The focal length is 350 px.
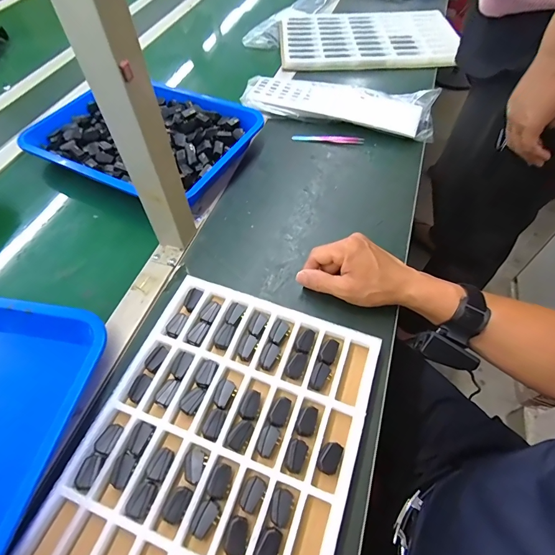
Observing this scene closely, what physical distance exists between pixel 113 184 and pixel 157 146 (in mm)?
185

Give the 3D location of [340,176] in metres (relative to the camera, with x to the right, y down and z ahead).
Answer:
(0.105, -0.169, 0.582)

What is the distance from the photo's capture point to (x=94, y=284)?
47.5 centimetres

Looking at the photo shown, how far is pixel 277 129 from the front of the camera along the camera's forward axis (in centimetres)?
65.8

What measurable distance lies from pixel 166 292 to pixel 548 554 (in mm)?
425

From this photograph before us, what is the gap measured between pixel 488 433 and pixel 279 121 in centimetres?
62.7

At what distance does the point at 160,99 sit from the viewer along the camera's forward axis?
660 mm

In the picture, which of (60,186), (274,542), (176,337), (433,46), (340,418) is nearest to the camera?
(274,542)

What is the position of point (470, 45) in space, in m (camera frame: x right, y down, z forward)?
(0.310, -0.372, 0.557)

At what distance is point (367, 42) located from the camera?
81.6 centimetres

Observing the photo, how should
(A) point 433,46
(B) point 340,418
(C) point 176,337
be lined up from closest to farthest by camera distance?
(B) point 340,418 < (C) point 176,337 < (A) point 433,46

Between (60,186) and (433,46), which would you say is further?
(433,46)

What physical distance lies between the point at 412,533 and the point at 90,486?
0.360 m

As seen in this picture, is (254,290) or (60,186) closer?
(254,290)

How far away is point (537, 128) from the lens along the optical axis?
0.471 m

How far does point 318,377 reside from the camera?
378 mm

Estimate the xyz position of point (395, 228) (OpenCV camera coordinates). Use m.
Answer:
(0.177, -0.074, 0.521)

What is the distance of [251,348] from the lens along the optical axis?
39.5 cm

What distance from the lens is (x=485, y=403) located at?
1.058 m

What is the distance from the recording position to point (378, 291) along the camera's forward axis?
0.399m

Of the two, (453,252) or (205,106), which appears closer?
(205,106)

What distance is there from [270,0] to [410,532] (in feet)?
4.413

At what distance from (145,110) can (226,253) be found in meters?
0.208
